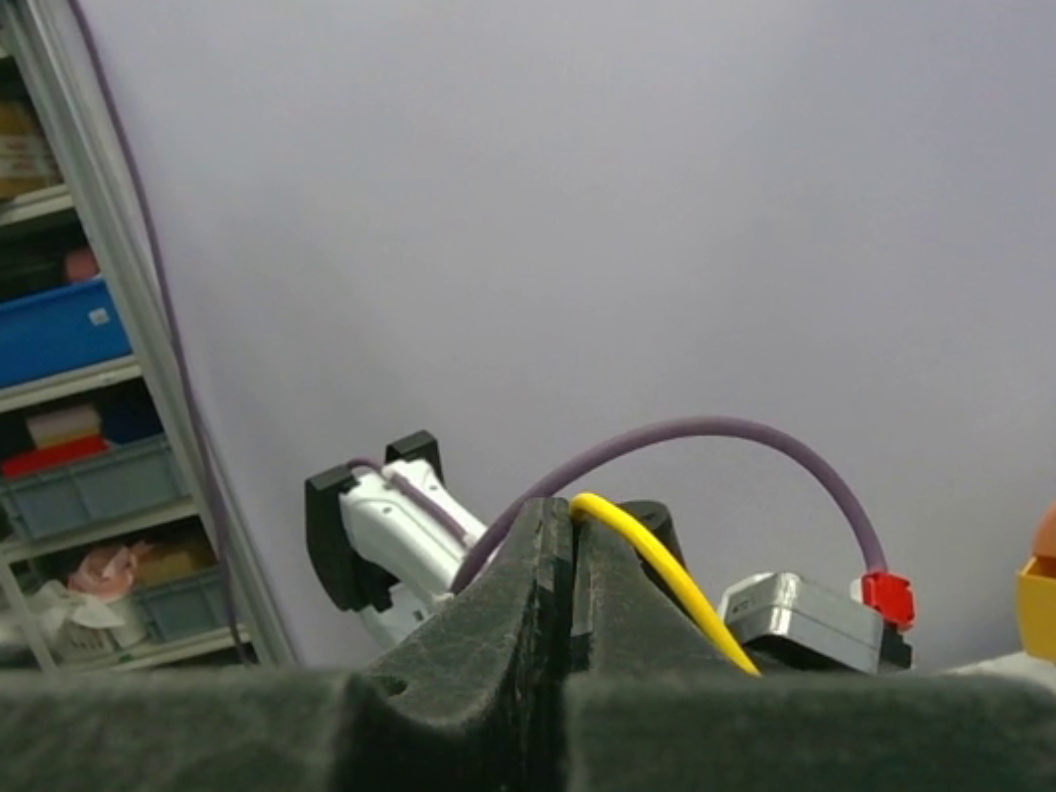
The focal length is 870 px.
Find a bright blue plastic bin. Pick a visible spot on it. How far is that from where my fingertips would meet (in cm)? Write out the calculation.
Where the fingertips would meet: pixel (581, 517), depth ≈ 14.9 cm
Bright blue plastic bin: pixel (46, 333), depth ≈ 204.2 cm
Forward = object depth - fingertip depth = 204.2 - 14.9 = 189.3 cm
Right of the fingertips ≈ -134.4 cm
Down from the fingertips ≈ -19.5 cm
Total distance = sqrt(forward^2 + right^2 + down^2) = sqrt(189.3^2 + (-134.4)^2 + (-19.5)^2) = 233.0 cm
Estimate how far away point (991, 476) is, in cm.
88.8
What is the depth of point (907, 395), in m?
0.859
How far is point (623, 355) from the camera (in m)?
0.832
